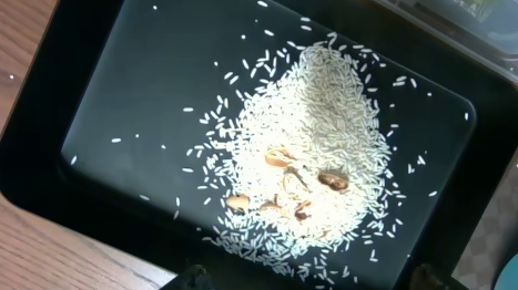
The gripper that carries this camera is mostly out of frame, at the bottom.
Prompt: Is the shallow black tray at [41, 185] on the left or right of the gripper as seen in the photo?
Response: left

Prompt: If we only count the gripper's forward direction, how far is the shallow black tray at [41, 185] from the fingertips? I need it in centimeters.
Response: 12.1

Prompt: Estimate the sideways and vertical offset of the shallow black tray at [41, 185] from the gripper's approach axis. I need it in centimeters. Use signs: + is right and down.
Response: [-16.6, 4.1]

